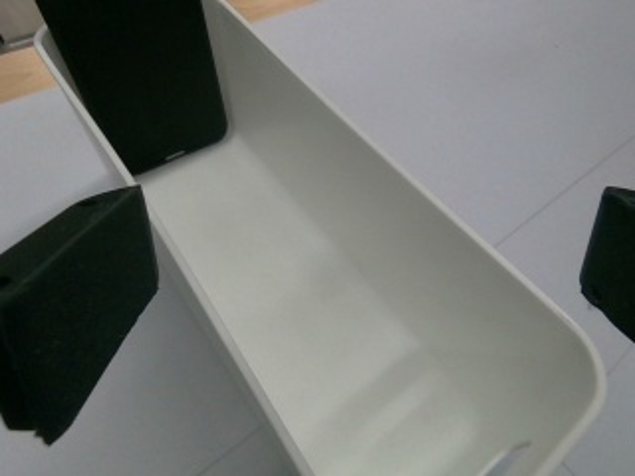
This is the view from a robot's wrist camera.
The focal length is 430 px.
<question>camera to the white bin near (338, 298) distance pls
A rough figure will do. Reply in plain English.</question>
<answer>Close to 9 inches.</answer>
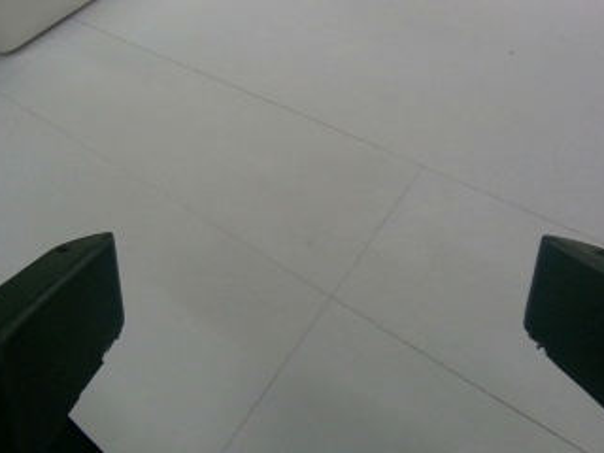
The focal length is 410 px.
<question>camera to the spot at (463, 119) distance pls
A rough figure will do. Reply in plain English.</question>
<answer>Close to 10 inches.</answer>
